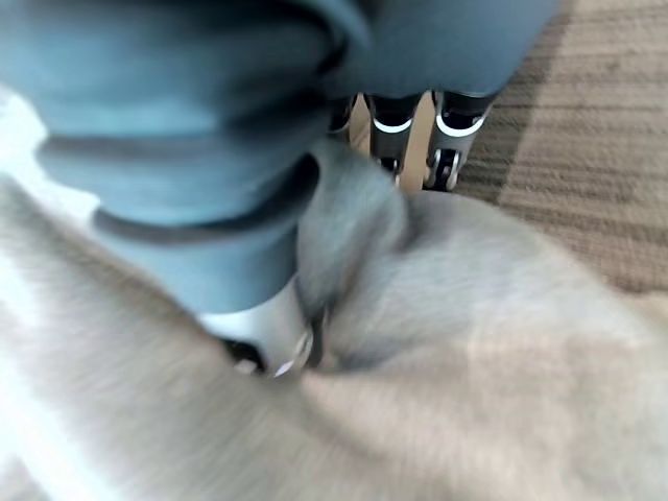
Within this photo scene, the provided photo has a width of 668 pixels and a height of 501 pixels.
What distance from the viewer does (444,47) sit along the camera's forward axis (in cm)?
6.1

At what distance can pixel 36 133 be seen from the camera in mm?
97

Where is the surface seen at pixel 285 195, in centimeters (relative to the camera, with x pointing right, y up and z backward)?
(-0.7, 1.4, -6.7)

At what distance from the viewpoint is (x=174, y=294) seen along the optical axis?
77mm

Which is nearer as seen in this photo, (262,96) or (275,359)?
(262,96)

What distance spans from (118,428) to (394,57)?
9.1 centimetres

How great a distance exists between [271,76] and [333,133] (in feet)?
0.180

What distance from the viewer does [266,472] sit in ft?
0.227

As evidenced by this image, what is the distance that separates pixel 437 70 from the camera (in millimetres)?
67

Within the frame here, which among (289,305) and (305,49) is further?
(289,305)

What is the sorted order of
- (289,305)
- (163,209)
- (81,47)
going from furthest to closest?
1. (289,305)
2. (163,209)
3. (81,47)

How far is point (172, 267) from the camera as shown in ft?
0.223

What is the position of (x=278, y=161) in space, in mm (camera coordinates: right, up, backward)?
(-7, 19, -58)

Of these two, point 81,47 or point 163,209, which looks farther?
point 163,209

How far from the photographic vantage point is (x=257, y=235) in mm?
66

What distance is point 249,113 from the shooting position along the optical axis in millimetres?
51

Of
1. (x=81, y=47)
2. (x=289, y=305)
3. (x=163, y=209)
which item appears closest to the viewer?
(x=81, y=47)

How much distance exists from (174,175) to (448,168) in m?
0.093

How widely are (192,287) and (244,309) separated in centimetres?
1.4

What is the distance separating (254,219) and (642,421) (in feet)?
0.369

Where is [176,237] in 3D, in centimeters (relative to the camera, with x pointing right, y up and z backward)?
(-2.7, 0.6, -6.4)

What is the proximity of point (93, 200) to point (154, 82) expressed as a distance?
0.164 feet

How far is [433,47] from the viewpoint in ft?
0.200
